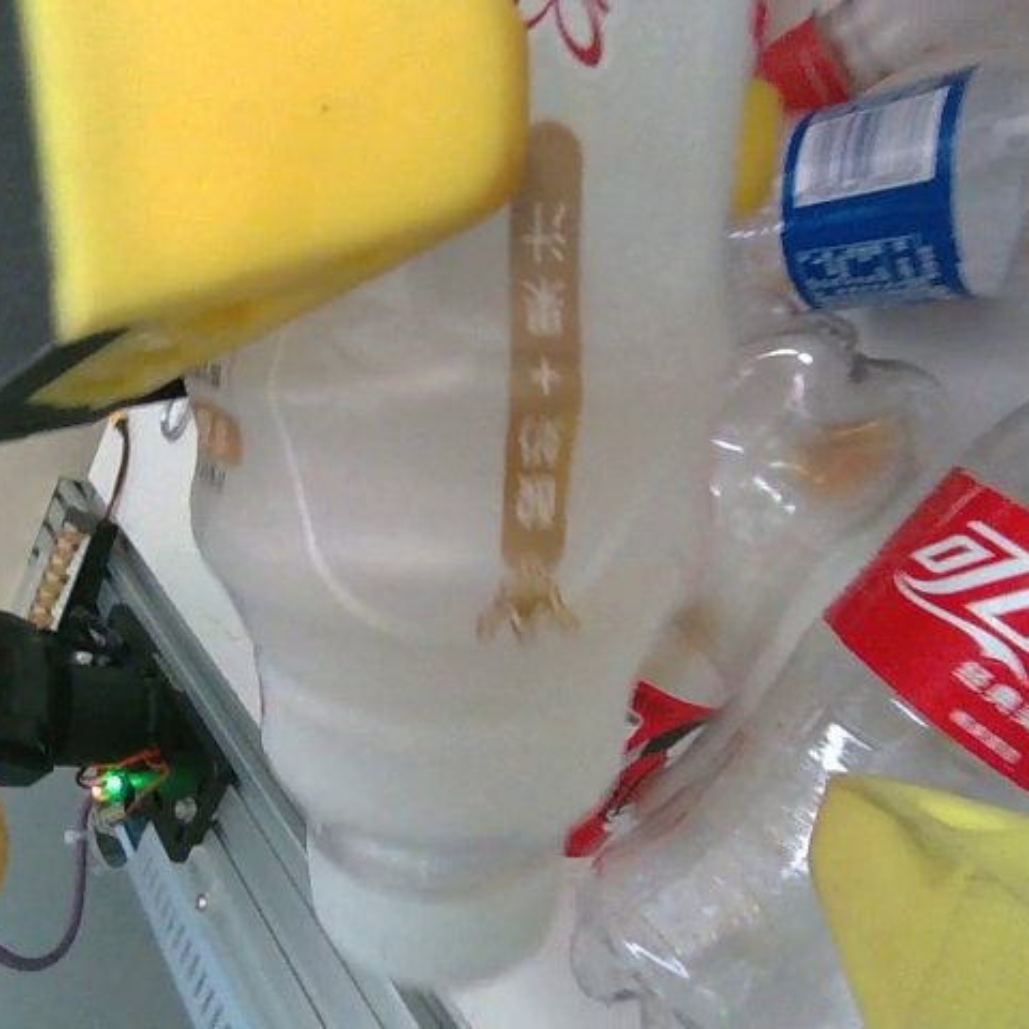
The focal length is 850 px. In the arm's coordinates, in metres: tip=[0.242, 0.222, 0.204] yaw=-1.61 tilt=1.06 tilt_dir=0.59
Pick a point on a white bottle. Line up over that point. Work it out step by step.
White bottle: pixel (575, 322)
Spot straight below the gripper: (942, 804)
Offset right in the image ~ 0.026 m (measured parallel to the ground, though from here the point appears left of the landing spot)
Offset up in the image ~ 0.050 m
Image right, in the arm's axes = (cos(yaw), sin(yaw)) = (cos(-1.61), sin(-1.61)) = (-0.039, -0.999)
Image up, in the arm's axes = (-sin(yaw), cos(yaw)) = (0.999, -0.039)
Move = offset right * image right + offset up * image up = 0.026 * (-0.039, -0.999) + 0.050 * (0.999, -0.039) = (0.049, -0.028) m
Target = tip + move = (0.242, 0.222) + (0.049, -0.028) = (0.291, 0.194) m
Distance to move = sqrt(0.049**2 + (-0.028)**2) = 0.056 m
Already lined up (within 0.02 m)? 0.056 >= 0.02, so no
